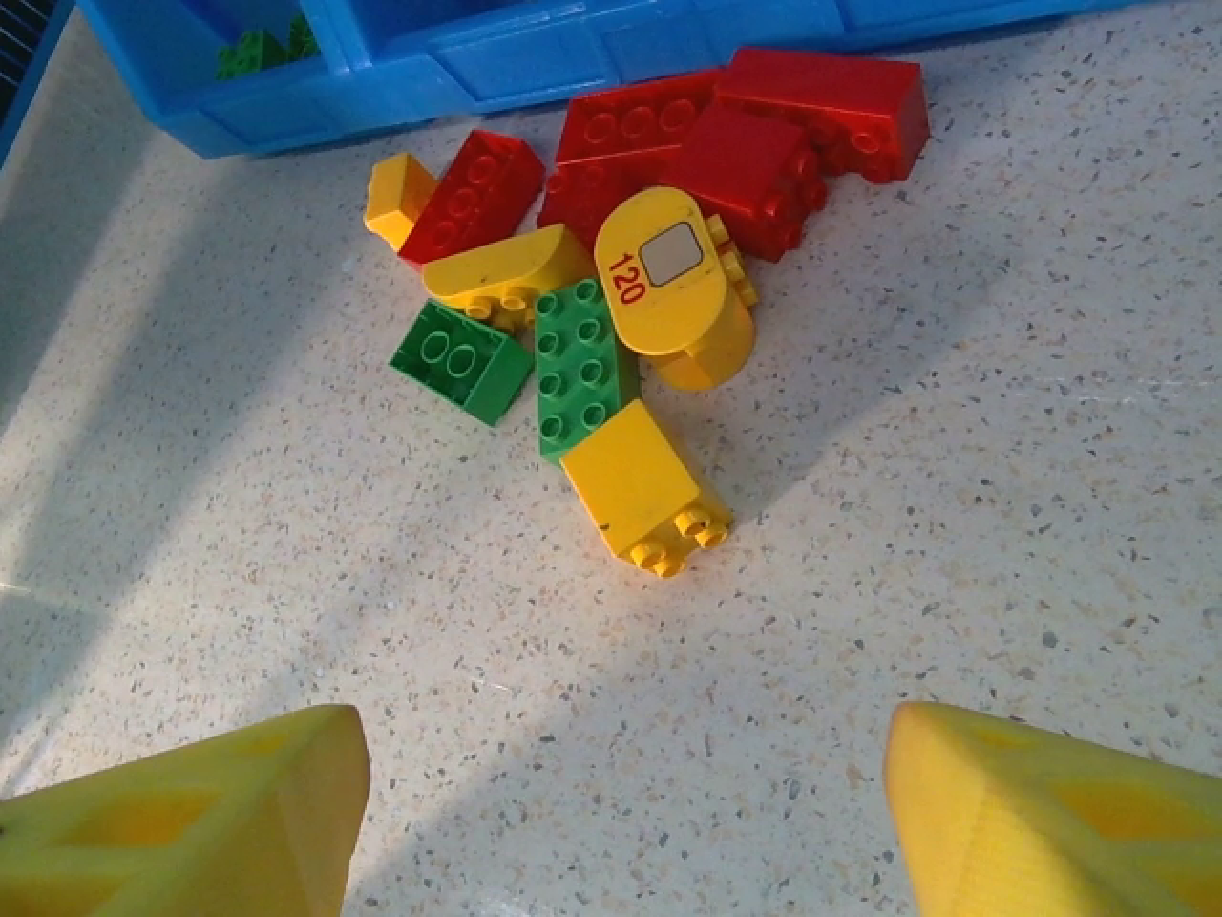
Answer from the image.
Input: Which way must the small yellow brick seen at 401,182 move to be centred horizontally in the photo, right or left? Format: JSON
Output: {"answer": "right"}
Input: If the small yellow brick seen at 401,182 is your reference, is the green brick seen at 461,358 up or down in this image? Format: JSON
Output: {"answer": "down"}
Input: In the robot's view, is the green brick seen at 461,358 wider than 0.057 metres? Format: JSON
Output: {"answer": false}
